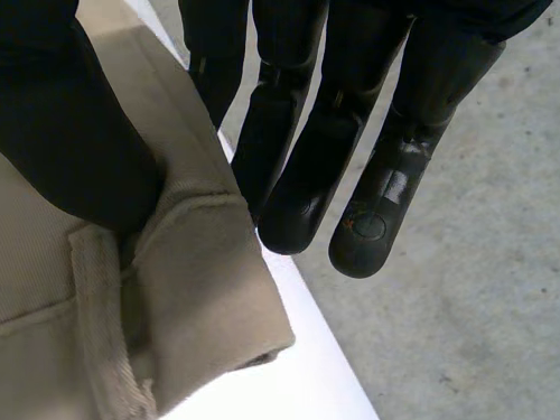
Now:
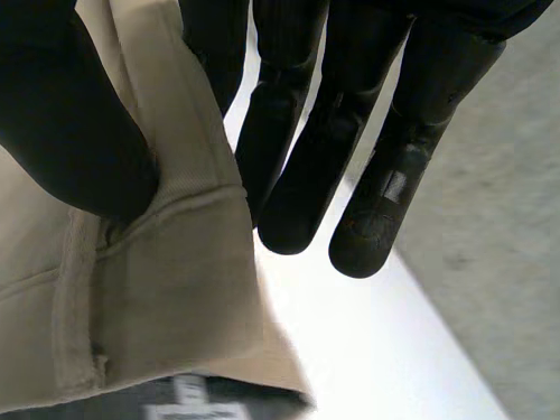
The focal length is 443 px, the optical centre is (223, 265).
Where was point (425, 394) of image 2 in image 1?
[296, 411]
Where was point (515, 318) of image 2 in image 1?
[398, 326]
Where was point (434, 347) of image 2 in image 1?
[313, 355]
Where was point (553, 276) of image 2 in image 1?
[437, 283]
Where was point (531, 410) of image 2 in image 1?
out of view
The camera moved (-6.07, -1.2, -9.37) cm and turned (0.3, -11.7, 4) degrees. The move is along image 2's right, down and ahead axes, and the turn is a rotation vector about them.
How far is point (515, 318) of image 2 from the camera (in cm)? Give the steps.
Match in image 1: (398, 326)
Lens distortion: small
With the camera's turn undone = (398, 326) rotated by (-0.3, 11.7, -4) degrees = (518, 318)
Disparity in x = 518 - 515 = 3 px, too small to triangulate
Depth by eye ~ 64.8 cm
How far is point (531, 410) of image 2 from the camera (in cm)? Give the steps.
Match in image 1: out of view, so can't triangulate
Depth by eye ~ 64.2 cm
